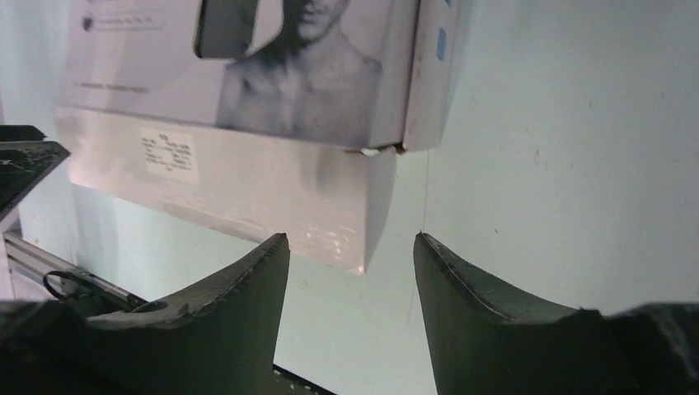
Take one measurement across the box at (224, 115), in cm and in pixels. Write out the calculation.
Real size ≈ 27.3 cm
Opposite edges: (59, 97), (439, 140)
Size in pixels = √((439 - 59)² + (140 - 97)²) = 382 px
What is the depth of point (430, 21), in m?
0.174
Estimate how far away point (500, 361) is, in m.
0.062
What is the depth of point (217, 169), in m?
0.195
